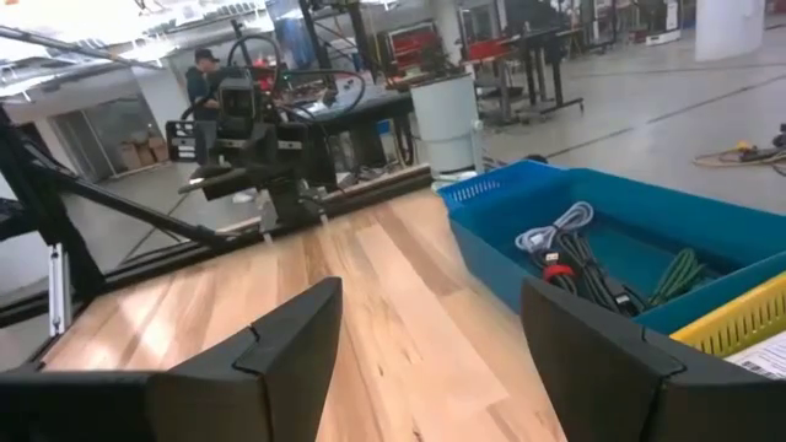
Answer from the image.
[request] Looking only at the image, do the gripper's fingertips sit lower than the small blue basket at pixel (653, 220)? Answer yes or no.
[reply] yes
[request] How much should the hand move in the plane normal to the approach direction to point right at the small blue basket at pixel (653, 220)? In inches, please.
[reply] right by 9.9 in, then down by 3.3 in
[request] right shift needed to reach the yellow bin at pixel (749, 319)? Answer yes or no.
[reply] yes
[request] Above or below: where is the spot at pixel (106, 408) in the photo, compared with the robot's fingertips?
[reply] below
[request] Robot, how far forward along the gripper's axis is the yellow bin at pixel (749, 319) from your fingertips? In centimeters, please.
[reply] 11.4 cm
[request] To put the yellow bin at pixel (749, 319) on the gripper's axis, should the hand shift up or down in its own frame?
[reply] down
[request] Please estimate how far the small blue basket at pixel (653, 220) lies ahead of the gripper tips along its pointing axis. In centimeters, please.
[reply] 28.1 cm
